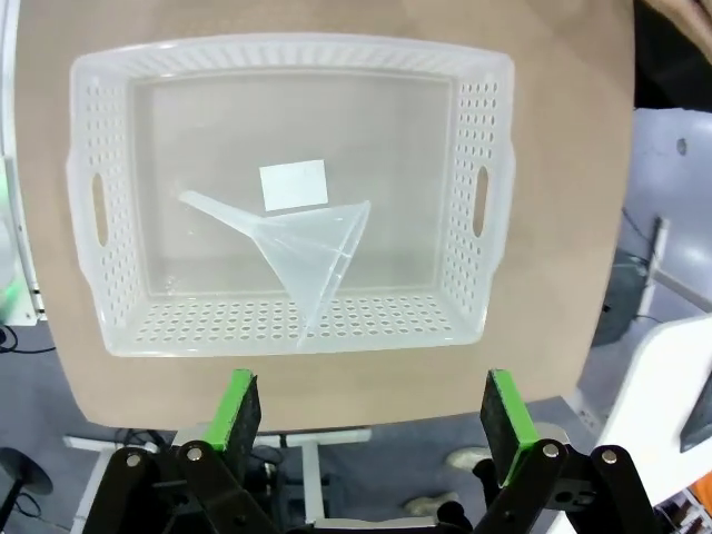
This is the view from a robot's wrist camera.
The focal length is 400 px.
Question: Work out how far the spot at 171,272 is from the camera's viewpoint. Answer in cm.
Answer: 32.1 centimeters

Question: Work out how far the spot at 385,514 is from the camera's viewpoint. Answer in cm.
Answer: 177.9 centimeters

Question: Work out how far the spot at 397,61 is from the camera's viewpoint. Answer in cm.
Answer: 25.8 centimeters

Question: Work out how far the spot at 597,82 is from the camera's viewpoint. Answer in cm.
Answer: 31.5 centimeters

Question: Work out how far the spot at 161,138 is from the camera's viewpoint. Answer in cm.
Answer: 28.0 centimeters

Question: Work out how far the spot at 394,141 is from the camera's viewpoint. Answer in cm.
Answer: 31.2 centimeters

